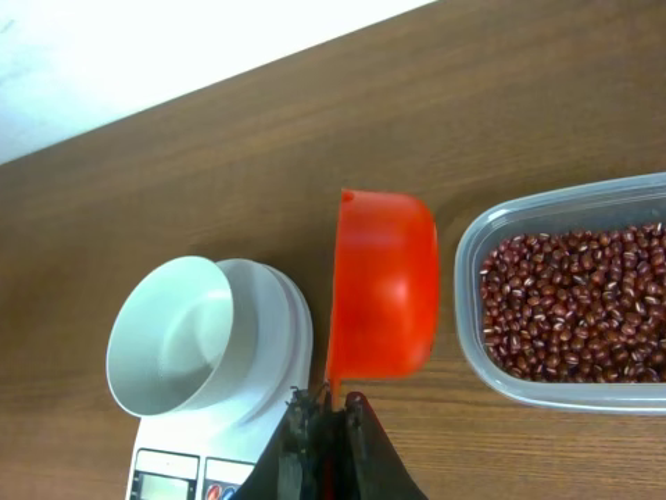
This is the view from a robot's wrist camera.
Please compare the point at (129,331) and the point at (393,313) and say which is nearer to the camera.
The point at (393,313).
i need the depth for the orange scoop at (383,293)
3.8 inches.
Can you tell how far the point at (656,128) is from the camera?
12.6 inches.
Need to know the nearer one: the point at (386,247) or the point at (627,249).
The point at (386,247).
